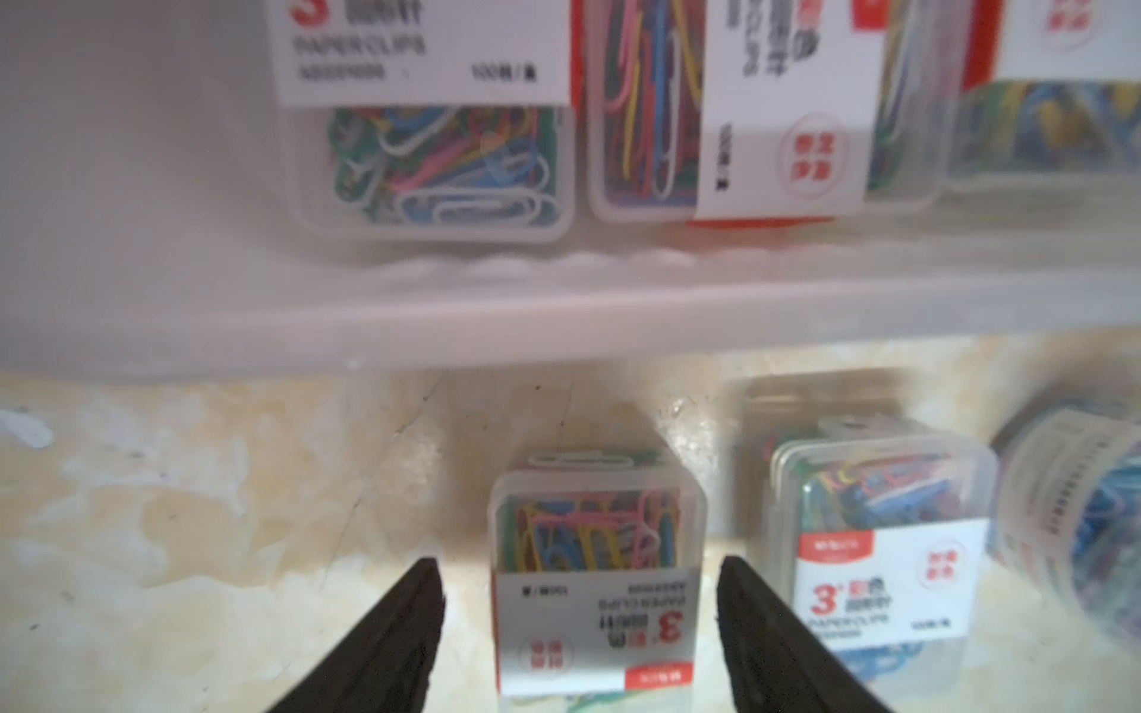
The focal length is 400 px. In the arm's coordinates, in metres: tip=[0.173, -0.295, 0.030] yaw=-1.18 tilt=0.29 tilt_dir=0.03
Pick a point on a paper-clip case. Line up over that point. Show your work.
Paper-clip case: pixel (599, 525)
Where the gripper would land: (577, 578)
Gap right in the picture ≈ 0.006 m
Gap up in the picture ≈ 0.012 m
Picture right, in the arm's axes = (cos(yaw), sin(yaw)) = (cos(-1.18), sin(-1.18)) = (0.381, -0.925)
Picture up, in the arm's axes = (-sin(yaw), cos(yaw)) = (0.925, 0.381)
Move = gap right * picture right + gap up * picture up = 0.006 * (0.381, -0.925) + 0.012 * (0.925, 0.381) = (0.013, -0.001) m
Target = tip + move = (0.173, -0.295) + (0.013, -0.001) = (0.186, -0.296) m
Distance to move = sqrt(0.013^2 + (-0.001)^2) = 0.013 m
Lined up to begin with (within 0.02 m)? 0.013 < 0.02, so yes
